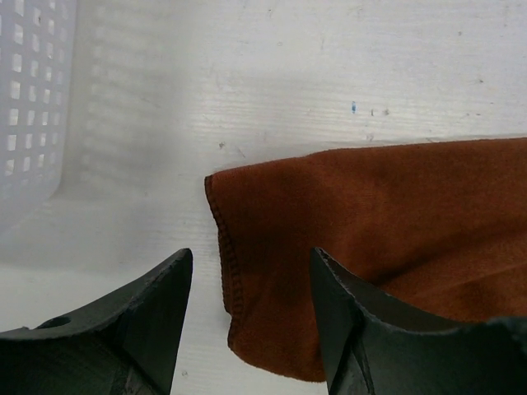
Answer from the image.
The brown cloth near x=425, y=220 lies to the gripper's right.
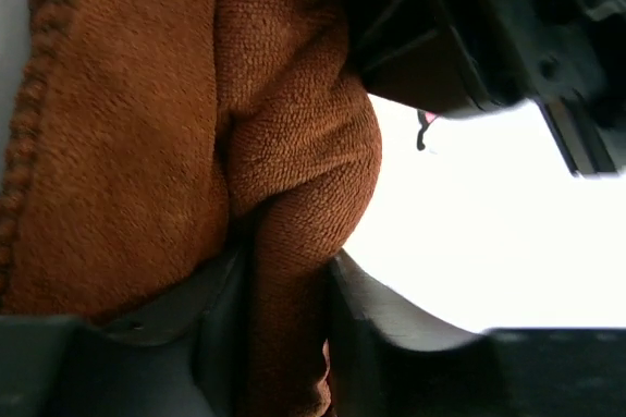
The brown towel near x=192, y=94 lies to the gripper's left.
